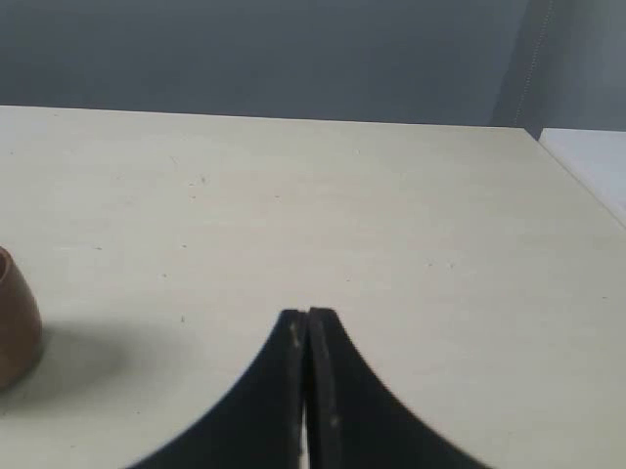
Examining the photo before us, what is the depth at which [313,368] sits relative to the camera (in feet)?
0.296

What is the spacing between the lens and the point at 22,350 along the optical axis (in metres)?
0.294

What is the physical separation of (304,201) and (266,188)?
0.048m

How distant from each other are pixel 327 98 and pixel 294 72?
0.081 meters

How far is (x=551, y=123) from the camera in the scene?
3.385ft

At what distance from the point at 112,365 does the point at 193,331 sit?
56mm

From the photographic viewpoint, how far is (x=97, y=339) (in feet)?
1.115

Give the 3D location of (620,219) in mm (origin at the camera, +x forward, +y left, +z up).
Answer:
(518, -329, -4)

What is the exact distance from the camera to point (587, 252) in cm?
46.7

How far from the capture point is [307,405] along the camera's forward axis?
3.77 inches

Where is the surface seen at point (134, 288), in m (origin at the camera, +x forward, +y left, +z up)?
(0.383, 0.140, -0.058)

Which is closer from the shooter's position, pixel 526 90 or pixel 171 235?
pixel 171 235

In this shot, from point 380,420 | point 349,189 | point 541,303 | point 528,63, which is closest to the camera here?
point 380,420

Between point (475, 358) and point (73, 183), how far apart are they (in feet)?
1.377

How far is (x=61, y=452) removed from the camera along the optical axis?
0.273m

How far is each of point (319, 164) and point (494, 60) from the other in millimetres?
554

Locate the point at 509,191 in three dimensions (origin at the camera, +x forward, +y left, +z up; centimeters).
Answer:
(55.5, -22.6, 2.8)

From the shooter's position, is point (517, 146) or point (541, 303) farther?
point (517, 146)

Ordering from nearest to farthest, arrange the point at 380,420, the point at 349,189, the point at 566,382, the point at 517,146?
the point at 380,420 → the point at 566,382 → the point at 349,189 → the point at 517,146

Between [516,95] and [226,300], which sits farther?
[516,95]

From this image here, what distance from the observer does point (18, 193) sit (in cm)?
48.1

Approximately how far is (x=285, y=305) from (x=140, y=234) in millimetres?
158

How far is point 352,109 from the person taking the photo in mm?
957
